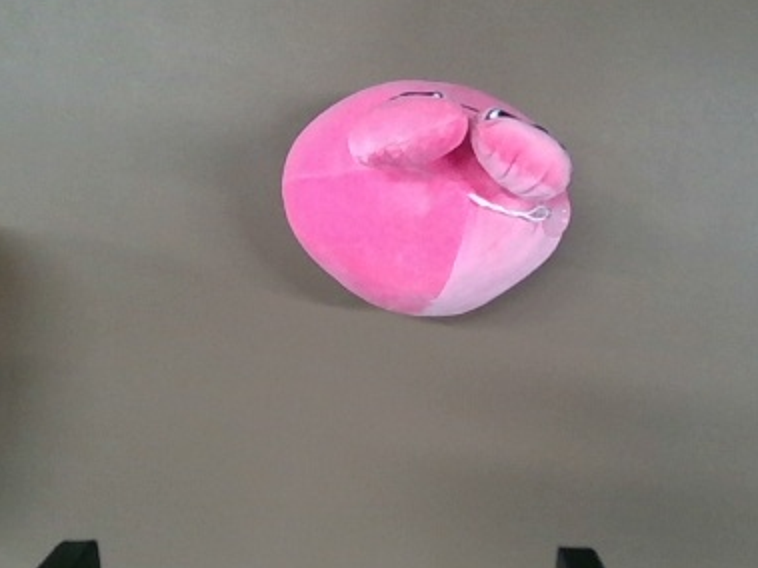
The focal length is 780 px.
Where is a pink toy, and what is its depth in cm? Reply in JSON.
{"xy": [425, 187], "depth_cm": 42.9}
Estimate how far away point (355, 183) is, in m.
0.445
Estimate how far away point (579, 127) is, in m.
0.572
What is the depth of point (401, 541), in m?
0.610
